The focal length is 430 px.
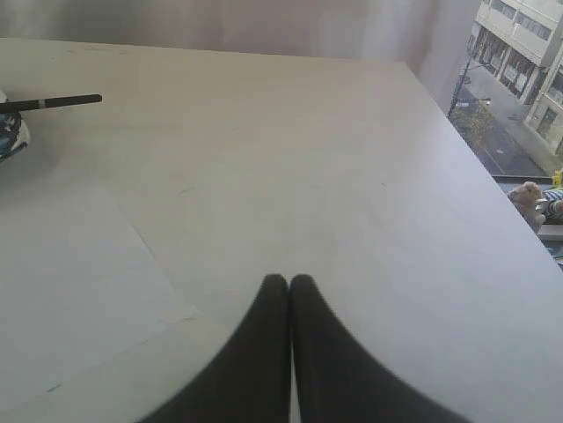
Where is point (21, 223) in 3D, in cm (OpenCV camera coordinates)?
(-20.5, 2.4, 34.7)

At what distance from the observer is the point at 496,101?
244.7cm

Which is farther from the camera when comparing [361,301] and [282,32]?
[282,32]

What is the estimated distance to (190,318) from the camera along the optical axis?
0.939 ft

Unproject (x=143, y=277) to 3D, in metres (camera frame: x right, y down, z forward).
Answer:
(-0.098, 0.060, 0.312)

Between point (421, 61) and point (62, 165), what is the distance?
630 millimetres

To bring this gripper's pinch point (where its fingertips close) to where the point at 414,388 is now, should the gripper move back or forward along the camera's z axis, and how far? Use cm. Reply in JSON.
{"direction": "forward", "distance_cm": 14.0}

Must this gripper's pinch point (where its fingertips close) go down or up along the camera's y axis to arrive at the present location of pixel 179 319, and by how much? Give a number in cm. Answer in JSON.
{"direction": "down", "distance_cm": 4.9}

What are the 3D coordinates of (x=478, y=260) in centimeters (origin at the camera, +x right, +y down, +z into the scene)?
(16.1, 5.5, 35.5)

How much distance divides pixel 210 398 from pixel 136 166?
0.383 metres

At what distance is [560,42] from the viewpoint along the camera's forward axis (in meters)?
2.401

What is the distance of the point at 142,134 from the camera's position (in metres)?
0.471

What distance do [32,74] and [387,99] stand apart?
473mm

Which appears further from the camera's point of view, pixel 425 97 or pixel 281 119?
pixel 425 97

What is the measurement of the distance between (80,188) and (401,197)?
0.971ft

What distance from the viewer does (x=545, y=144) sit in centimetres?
208.3

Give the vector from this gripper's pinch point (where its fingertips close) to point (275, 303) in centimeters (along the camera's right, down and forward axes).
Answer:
(-0.3, -0.9, -2.1)

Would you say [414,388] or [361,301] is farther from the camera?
[361,301]

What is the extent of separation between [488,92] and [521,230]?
2.469 metres

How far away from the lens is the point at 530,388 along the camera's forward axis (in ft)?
0.872

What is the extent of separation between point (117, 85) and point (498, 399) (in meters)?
0.524

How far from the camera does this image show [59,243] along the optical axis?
332mm

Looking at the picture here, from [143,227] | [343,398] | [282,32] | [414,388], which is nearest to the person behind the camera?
[343,398]

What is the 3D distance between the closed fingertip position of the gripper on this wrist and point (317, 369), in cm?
4.7

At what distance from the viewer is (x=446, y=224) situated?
1.278ft

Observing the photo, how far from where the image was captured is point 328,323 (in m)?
0.089

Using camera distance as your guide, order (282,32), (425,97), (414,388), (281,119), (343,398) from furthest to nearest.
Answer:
(282,32), (425,97), (281,119), (414,388), (343,398)
